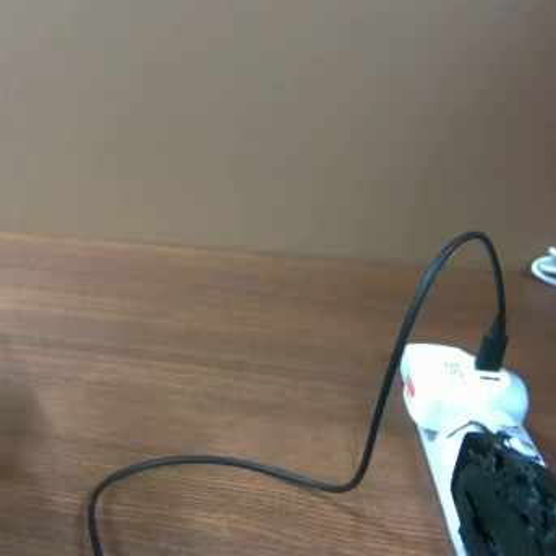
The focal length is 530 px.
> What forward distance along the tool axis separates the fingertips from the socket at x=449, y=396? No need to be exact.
8 in
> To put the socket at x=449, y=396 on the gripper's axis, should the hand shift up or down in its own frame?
down
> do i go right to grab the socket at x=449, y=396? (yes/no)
yes
